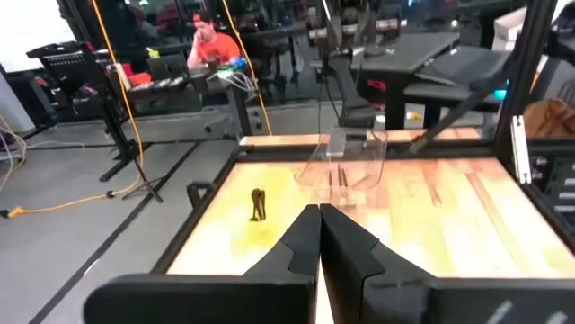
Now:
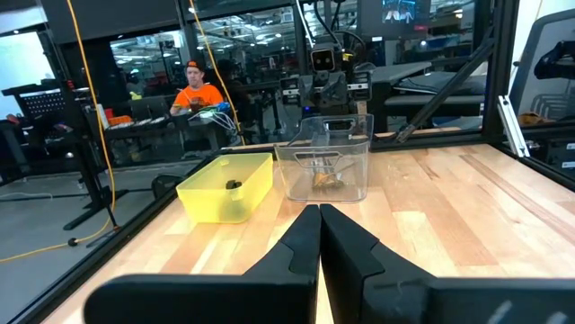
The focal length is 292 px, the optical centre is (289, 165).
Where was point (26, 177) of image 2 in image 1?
[57, 125]
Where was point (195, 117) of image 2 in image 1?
[213, 77]
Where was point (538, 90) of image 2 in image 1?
[569, 74]
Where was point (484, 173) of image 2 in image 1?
[483, 200]
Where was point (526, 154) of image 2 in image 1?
[527, 179]
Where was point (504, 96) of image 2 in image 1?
[518, 117]
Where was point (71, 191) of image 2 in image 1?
[100, 141]
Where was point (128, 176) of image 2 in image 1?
[151, 127]
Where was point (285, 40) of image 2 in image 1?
out of view
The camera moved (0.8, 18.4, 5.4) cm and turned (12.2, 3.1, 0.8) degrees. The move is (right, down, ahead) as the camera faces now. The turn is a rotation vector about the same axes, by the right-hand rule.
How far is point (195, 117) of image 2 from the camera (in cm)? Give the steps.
In image 1: (213, 77)
Lens distortion: small
With the camera's turn undone = (213, 77) rotated by (-12.2, -3.1, -0.8) degrees = (198, 142)
Parallax in y = 142 - 117 = 25 px
Pixels from centre = 142 - 165 = -23 px
Depth = (focal length · move down - pixels from centre · move ahead) / parallax = (292 · 18.4 - (-23) · 5.4) / 25 = (5372.8 - (-124.2)) / 25 = 5497 / 25 = 219.9 cm
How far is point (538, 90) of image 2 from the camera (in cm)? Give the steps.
In image 1: (569, 74)
Lens distortion: small
With the camera's turn undone = (569, 74) rotated by (-12.2, -3.1, -0.8) degrees = (529, 138)
Parallax in y = 138 - 90 = 48 px
Pixels from centre = 138 - 165 = -27 px
Depth = (focal length · move down - pixels from centre · move ahead) / parallax = (292 · 18.4 - (-27) · 5.4) / 48 = (5372.8 - (-145.8)) / 48 = 5518.6 / 48 = 115.0 cm
